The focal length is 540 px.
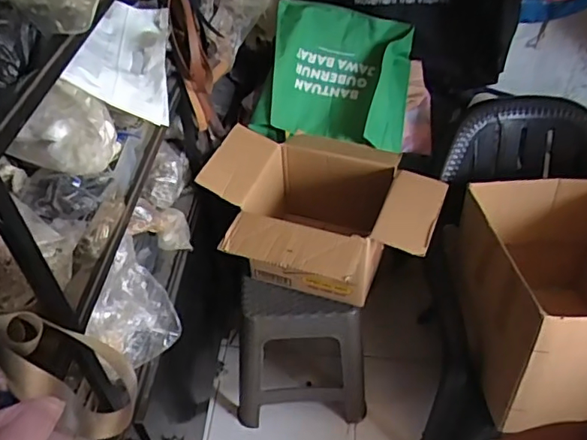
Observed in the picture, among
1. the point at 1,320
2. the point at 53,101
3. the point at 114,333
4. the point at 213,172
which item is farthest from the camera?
the point at 213,172

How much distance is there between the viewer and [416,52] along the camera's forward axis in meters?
1.464

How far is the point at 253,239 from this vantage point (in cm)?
105.5

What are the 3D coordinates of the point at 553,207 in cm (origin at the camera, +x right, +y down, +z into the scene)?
(61.9, -2.9, 128.6)

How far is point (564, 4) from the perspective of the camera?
54.36 inches

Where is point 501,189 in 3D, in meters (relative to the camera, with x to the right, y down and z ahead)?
(0.482, -0.071, 1.256)

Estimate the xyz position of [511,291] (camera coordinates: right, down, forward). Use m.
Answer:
(0.429, 0.141, 1.063)

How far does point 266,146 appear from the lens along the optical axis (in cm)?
123.3

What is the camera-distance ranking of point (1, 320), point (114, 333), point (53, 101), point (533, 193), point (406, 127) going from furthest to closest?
point (406, 127) → point (533, 193) → point (114, 333) → point (53, 101) → point (1, 320)

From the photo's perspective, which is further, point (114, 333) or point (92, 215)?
point (114, 333)

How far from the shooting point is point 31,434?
1.706 ft

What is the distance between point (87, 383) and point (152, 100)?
0.406m

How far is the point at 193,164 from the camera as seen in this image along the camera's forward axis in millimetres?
1164

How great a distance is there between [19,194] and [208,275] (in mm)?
750

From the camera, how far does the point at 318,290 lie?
1.197 metres

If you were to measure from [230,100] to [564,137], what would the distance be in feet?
2.814

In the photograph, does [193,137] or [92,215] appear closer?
[92,215]

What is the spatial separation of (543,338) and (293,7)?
95.9 cm

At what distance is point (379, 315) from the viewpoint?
1.673m

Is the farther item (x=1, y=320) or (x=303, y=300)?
(x=303, y=300)

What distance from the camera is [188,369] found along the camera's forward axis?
146.3 centimetres

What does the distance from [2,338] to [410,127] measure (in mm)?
1132

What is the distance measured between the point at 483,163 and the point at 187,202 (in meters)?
0.766
